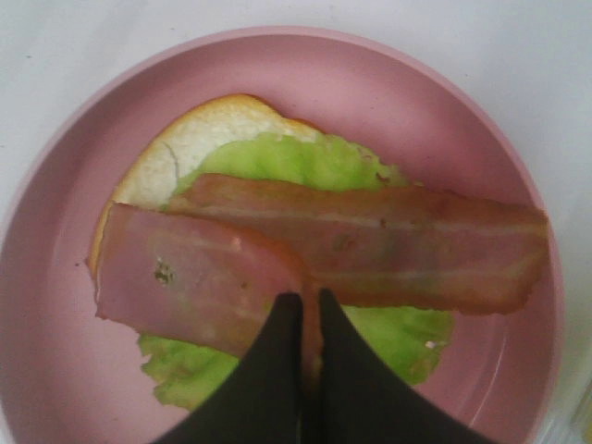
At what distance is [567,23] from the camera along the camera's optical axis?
0.204 meters

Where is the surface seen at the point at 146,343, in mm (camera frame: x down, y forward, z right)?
(49, 166, -53)

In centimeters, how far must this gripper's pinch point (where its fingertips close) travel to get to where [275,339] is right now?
2.9

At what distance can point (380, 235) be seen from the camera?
0.551 ft

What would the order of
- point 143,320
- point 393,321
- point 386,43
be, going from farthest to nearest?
point 386,43, point 393,321, point 143,320

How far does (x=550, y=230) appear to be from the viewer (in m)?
0.168

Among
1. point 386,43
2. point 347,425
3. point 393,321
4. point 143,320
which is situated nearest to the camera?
point 347,425

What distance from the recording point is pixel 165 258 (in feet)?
0.475

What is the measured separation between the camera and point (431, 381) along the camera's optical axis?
19.6 cm

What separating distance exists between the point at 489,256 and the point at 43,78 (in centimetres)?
19.3

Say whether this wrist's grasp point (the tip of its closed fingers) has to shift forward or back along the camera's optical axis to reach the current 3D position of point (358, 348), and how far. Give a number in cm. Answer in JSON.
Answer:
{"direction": "back", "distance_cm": 3.2}

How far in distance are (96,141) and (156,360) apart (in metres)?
0.085

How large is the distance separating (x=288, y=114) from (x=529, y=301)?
11.9 centimetres

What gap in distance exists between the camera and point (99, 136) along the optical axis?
0.178m

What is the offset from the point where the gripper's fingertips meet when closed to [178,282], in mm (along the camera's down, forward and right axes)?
(-7, 23, -37)

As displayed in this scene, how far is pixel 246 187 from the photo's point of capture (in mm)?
167

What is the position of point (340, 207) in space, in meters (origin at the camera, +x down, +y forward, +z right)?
(0.001, 0.168, 0.017)

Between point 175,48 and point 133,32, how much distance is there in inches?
1.72

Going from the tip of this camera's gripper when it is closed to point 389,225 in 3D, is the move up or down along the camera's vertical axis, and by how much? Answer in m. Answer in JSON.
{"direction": "up", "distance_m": 0.024}

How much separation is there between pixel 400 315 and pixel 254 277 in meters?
0.065

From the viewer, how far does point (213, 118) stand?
175 millimetres

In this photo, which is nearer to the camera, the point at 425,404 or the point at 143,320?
the point at 425,404

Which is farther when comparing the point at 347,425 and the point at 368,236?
the point at 368,236

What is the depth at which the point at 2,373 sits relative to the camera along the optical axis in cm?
16.5

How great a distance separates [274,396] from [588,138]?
195 mm

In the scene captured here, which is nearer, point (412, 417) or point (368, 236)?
point (412, 417)

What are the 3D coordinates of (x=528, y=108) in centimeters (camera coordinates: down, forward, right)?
(-4.2, 20.4, 10.2)
